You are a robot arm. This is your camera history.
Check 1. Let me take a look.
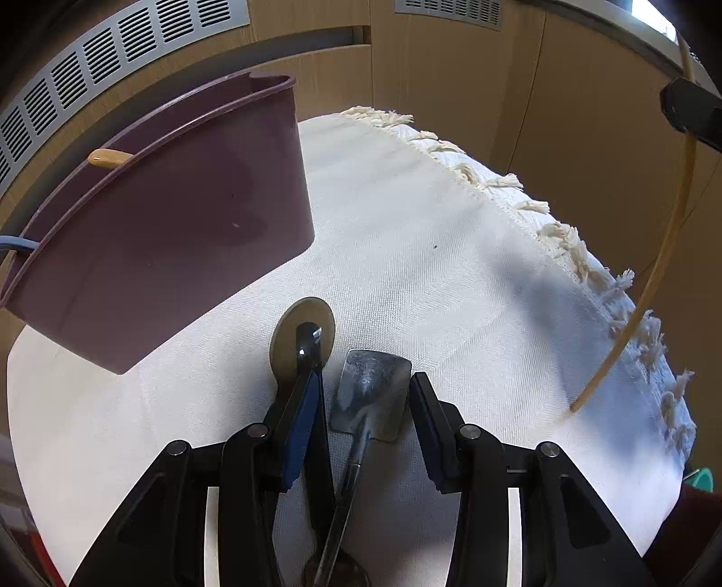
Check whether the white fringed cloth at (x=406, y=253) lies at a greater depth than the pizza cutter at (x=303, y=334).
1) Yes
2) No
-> 1) Yes
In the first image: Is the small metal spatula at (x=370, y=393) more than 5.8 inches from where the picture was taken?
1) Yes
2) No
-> 2) No
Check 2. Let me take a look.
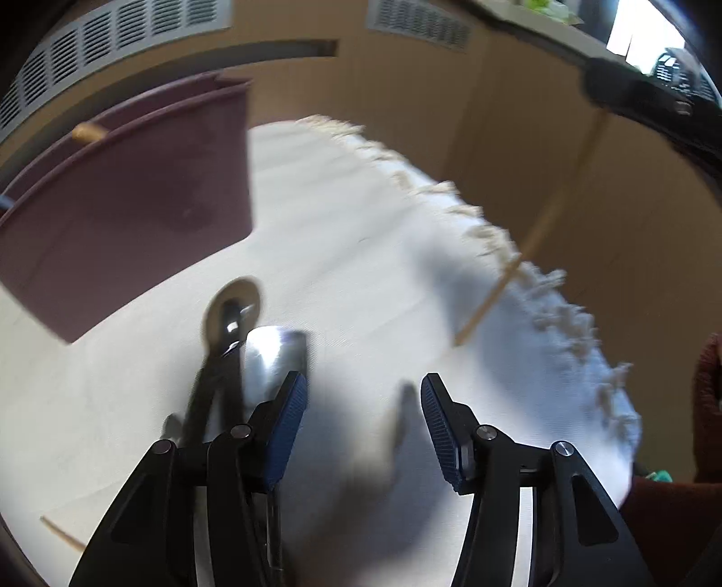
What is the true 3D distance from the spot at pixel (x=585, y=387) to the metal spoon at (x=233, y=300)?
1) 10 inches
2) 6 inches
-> 1) 10 inches
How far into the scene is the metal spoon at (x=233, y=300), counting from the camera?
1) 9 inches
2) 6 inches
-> 2) 6 inches
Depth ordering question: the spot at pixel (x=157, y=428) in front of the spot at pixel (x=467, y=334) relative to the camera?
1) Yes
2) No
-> 1) Yes
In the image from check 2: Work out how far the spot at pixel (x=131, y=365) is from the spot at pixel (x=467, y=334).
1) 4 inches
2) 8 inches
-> 2) 8 inches
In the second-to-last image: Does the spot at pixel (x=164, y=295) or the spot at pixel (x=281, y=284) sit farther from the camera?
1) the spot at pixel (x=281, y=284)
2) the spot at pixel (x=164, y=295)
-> 1) the spot at pixel (x=281, y=284)
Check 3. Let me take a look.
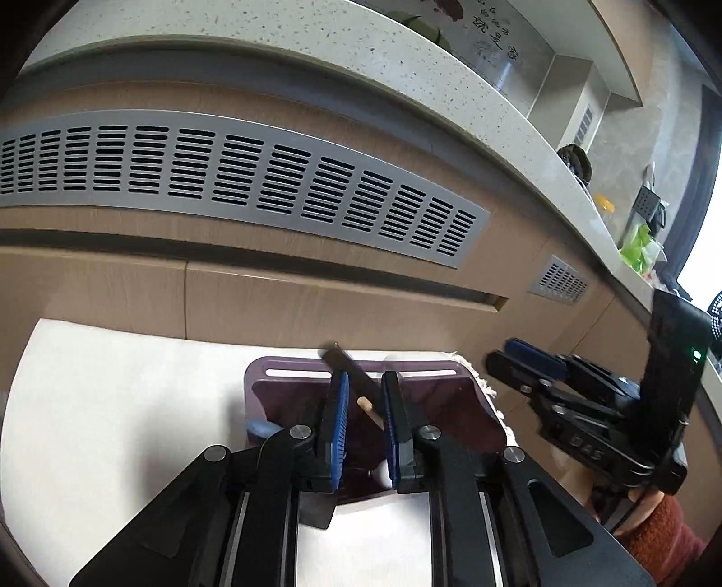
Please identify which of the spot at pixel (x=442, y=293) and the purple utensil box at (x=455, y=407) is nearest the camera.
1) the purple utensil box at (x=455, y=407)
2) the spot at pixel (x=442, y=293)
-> 1) the purple utensil box at (x=455, y=407)
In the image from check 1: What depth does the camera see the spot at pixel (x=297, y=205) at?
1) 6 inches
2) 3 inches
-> 1) 6 inches
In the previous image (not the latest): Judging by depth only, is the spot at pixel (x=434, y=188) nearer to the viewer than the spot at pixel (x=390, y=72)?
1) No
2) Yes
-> 2) Yes
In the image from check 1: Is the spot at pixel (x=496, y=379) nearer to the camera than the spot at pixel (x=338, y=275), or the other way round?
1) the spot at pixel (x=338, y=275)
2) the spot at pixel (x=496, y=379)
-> 2) the spot at pixel (x=496, y=379)
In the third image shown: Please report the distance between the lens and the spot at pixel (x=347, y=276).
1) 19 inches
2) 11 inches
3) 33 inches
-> 2) 11 inches
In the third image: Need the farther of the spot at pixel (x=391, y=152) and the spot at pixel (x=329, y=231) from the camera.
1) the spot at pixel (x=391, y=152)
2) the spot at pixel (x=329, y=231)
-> 2) the spot at pixel (x=329, y=231)
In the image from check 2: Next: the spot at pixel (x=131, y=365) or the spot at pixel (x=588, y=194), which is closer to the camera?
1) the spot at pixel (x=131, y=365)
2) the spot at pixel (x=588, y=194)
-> 1) the spot at pixel (x=131, y=365)
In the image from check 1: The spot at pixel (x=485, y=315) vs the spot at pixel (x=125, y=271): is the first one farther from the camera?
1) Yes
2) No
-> 1) Yes
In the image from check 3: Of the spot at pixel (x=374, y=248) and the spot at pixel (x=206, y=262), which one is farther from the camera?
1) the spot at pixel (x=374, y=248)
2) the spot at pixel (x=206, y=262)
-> 1) the spot at pixel (x=374, y=248)
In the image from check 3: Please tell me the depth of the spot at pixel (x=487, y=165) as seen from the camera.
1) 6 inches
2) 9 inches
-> 2) 9 inches
